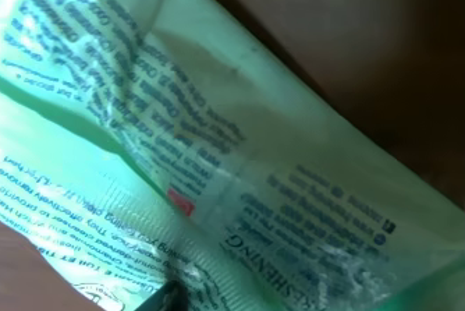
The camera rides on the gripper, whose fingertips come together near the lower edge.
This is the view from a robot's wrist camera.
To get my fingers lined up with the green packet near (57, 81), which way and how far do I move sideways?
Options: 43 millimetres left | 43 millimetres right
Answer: 43 millimetres left
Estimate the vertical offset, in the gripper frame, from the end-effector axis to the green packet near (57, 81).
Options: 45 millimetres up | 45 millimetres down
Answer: 45 millimetres up
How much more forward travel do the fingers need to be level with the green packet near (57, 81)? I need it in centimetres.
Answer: 1.2 centimetres
